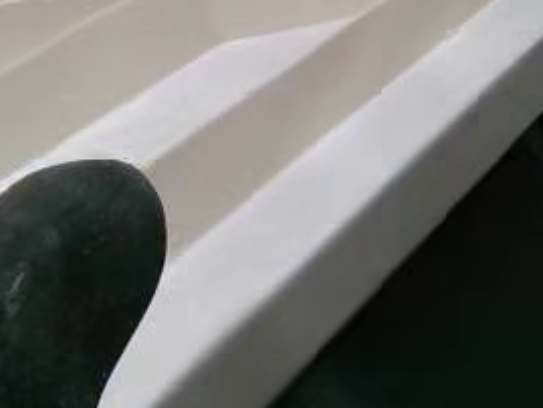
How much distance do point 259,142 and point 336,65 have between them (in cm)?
3.6

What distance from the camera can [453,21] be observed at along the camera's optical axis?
0.267 meters

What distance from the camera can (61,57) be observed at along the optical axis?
22.7 centimetres

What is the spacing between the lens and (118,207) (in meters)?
0.093

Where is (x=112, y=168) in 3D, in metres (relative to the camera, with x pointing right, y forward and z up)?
(-0.019, 0.099, 0.004)

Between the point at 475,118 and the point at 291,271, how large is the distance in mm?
68

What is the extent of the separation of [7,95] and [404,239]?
111 mm

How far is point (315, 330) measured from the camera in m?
0.177

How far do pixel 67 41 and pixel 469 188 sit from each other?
0.383ft

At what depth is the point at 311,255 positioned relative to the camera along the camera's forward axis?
17.7cm

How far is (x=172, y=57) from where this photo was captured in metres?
0.256

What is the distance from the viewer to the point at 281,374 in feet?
0.564

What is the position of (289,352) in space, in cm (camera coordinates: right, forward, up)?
(0.4, 17.4, -3.1)

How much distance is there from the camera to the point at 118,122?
23.6 cm

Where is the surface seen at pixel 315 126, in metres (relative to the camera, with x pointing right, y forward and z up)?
(0.012, 0.218, 0.021)

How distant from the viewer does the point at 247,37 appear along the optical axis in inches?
10.72
